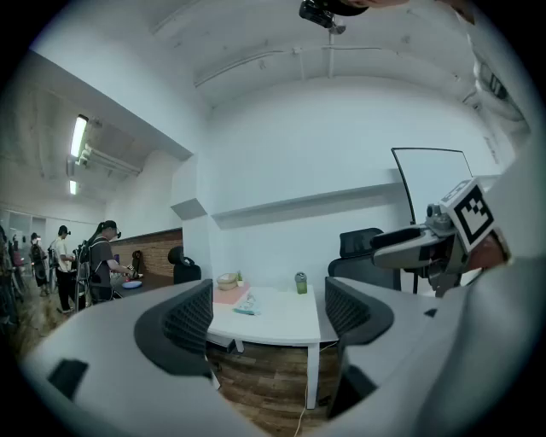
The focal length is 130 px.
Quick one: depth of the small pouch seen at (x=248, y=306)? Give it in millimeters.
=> It's about 694 millimeters away.
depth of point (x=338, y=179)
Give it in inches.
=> Roughly 36.4 inches.
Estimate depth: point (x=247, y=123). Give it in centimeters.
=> I'd estimate 123.9 centimeters.
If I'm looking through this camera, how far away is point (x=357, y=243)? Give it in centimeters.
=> I'd say 71.9 centimeters.
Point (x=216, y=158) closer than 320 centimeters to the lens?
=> Yep.
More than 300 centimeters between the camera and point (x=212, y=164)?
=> Nope.
